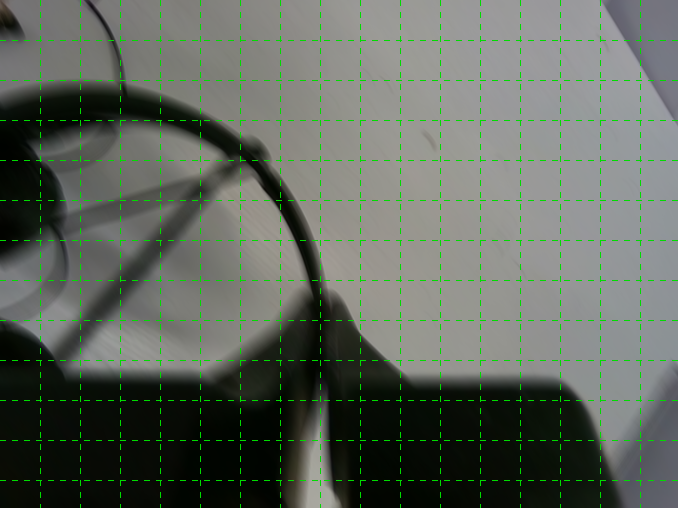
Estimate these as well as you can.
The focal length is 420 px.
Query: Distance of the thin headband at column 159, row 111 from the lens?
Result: 0.122m
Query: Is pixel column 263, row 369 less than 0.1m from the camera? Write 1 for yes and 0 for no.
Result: 1
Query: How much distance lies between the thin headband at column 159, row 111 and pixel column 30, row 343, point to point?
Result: 0.118m
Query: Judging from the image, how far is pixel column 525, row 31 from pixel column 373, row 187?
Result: 0.198m
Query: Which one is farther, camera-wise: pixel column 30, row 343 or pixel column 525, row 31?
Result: pixel column 525, row 31
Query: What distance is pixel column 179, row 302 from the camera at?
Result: 0.289m
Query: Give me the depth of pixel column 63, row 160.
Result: 0.259m
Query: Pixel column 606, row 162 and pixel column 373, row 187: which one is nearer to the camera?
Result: pixel column 373, row 187
